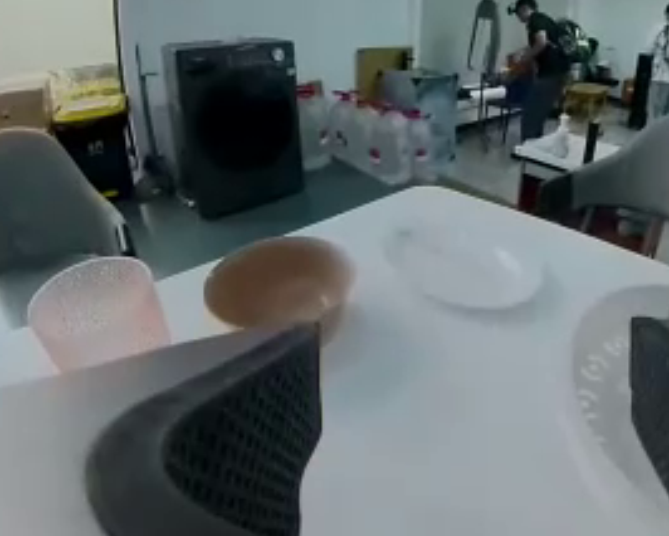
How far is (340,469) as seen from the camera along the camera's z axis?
0.240 meters

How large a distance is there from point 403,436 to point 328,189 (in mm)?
2367

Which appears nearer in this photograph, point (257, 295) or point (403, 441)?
point (403, 441)

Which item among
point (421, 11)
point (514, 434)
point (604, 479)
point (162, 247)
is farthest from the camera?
point (421, 11)

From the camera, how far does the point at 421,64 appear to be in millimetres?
3571

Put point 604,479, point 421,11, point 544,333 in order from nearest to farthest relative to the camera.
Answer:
point 604,479, point 544,333, point 421,11

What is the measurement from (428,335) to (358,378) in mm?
66

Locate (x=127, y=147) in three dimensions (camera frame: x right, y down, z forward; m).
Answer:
(-1.379, -0.683, 2.473)

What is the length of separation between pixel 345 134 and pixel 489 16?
2199 millimetres

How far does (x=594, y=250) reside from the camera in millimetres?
358

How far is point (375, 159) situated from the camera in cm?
261.1

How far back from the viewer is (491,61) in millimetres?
3363

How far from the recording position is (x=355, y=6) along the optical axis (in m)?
2.873

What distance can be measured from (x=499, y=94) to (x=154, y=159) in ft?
12.038

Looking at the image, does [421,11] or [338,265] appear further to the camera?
[421,11]

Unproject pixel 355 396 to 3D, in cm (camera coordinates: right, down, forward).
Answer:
(1.2, 8.9, 28.0)

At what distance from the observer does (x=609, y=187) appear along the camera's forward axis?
77.9 cm

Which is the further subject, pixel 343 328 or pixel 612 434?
pixel 343 328

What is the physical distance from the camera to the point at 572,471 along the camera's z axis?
19.8cm

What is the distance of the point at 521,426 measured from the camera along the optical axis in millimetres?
231

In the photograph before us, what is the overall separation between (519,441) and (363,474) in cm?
9.4

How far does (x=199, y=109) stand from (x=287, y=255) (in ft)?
6.159

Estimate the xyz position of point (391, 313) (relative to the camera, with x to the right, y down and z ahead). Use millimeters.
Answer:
(47, 40, 343)
